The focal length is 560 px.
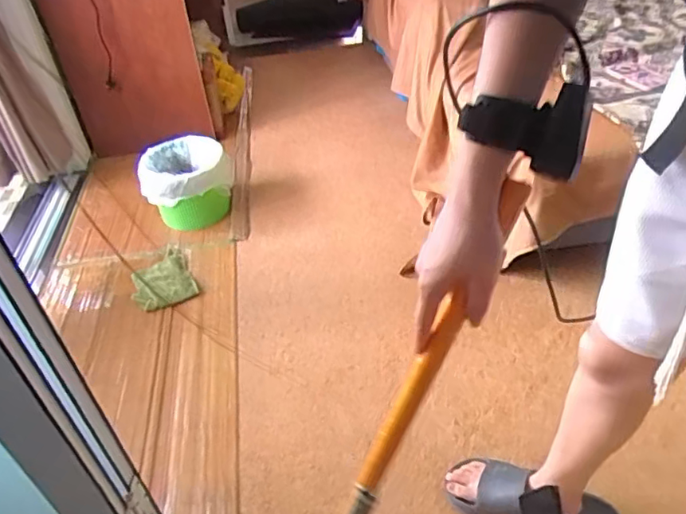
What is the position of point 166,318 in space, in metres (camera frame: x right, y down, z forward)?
(-0.471, 0.165, 1.458)

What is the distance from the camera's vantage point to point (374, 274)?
1586mm

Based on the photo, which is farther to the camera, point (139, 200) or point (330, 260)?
point (139, 200)

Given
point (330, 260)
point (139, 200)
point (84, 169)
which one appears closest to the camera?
point (330, 260)

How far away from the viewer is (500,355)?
1331 millimetres

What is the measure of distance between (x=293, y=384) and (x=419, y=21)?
4.441 ft

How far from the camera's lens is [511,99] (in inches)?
16.60

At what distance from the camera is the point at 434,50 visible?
6.043ft

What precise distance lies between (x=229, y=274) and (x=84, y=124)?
2.980 feet

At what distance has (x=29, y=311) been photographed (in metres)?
0.681

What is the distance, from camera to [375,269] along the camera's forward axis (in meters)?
1.601

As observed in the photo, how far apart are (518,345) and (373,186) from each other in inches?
31.25

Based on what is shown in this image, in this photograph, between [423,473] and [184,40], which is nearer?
[423,473]

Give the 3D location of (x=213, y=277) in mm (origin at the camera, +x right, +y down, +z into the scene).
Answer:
(-375, 59, 1581)

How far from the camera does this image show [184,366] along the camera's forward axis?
52.50 inches

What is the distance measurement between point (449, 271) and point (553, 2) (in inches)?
8.30

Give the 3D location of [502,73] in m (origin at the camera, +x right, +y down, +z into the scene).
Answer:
(0.117, -0.136, 0.418)

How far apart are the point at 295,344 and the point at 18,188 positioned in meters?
1.273

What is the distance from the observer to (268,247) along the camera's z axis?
1.697 meters

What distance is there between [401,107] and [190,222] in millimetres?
1035

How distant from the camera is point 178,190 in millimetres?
1627

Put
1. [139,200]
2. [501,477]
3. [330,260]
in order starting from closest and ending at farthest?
[501,477], [330,260], [139,200]
